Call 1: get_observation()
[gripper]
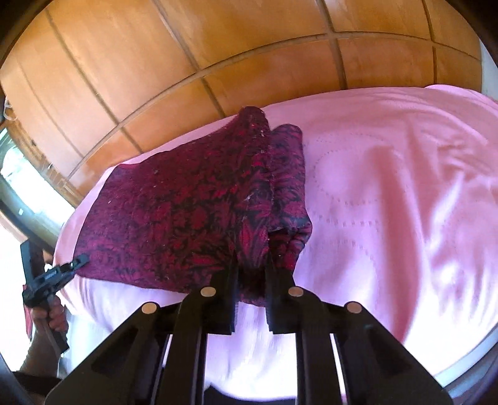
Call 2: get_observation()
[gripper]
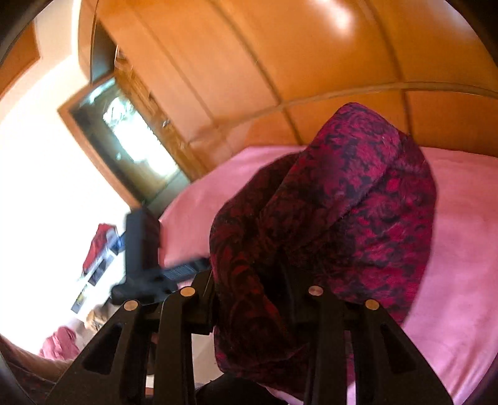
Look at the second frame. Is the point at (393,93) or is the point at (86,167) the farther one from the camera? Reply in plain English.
When the point at (393,93) and the point at (86,167) are compared by camera distance, the farther is the point at (86,167).
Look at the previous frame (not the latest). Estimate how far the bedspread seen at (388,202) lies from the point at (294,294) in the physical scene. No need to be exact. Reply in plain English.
The vector from the point at (294,294) to the bedspread seen at (388,202) has a length of 19 cm.
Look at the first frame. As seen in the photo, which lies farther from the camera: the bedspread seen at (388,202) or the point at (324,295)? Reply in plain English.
Between the bedspread seen at (388,202) and the point at (324,295), the more distant from the lens is the bedspread seen at (388,202).
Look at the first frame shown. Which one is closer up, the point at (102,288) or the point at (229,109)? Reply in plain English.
Between the point at (102,288) and the point at (229,109), the lens is nearest to the point at (102,288).
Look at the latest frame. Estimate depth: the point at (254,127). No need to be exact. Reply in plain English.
The point at (254,127) has a depth from the camera of 69 cm.
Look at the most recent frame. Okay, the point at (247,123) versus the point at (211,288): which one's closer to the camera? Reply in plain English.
For the point at (247,123) versus the point at (211,288), closer to the camera is the point at (211,288).
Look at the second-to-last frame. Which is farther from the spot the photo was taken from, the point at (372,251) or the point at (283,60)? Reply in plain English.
As for the point at (372,251) and the point at (283,60), the farther away is the point at (283,60).
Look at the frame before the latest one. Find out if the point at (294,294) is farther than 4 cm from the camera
Yes.
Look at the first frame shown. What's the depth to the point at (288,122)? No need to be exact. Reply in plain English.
The depth at the point at (288,122) is 38 cm.
